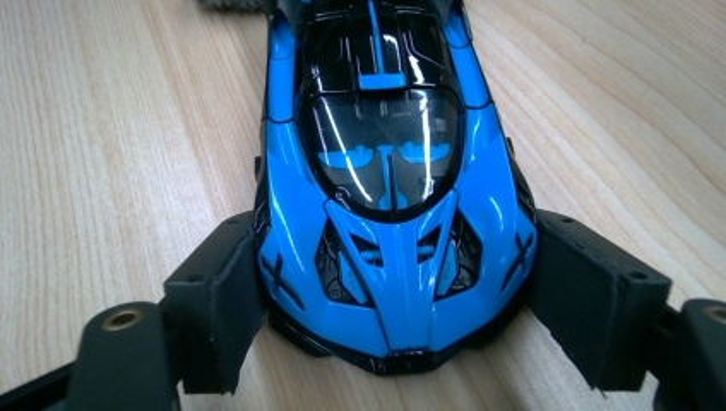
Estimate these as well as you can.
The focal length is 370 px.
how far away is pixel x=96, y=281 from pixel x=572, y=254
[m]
Approximately 0.121 m.
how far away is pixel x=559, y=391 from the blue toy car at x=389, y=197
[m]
Approximately 0.067 m.
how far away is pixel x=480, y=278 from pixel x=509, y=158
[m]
Approximately 0.028 m.
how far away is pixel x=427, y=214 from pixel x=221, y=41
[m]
Approximately 0.116 m.
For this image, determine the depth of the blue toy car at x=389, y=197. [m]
Roughly 0.078 m from the viewpoint.
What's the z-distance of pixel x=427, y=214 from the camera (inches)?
It's 3.0 in away.
